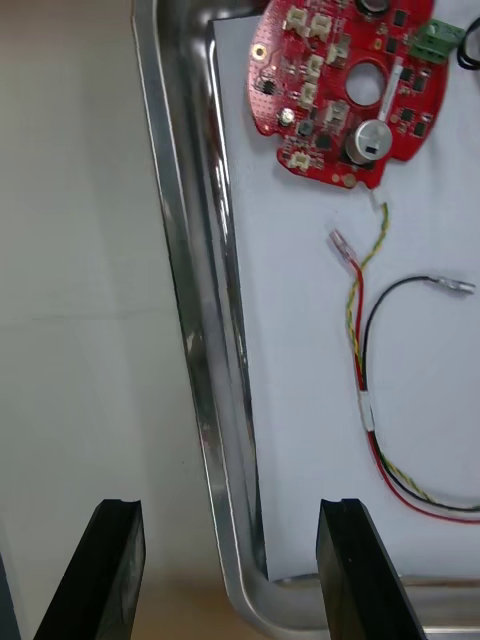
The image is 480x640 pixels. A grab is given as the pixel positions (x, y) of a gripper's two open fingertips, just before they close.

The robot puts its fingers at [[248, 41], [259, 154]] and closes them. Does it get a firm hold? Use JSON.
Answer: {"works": false, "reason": "misses"}

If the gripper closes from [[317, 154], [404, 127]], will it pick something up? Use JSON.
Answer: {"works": true}

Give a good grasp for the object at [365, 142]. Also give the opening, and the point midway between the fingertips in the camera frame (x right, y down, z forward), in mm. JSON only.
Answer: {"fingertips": [[345, 105], [375, 185]], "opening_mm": 38, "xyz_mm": [59, -80, 180]}

